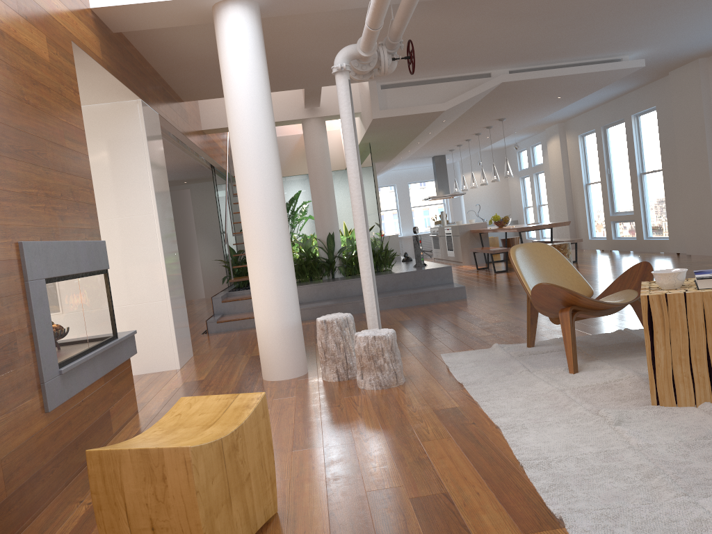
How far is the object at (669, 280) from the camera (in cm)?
285.5
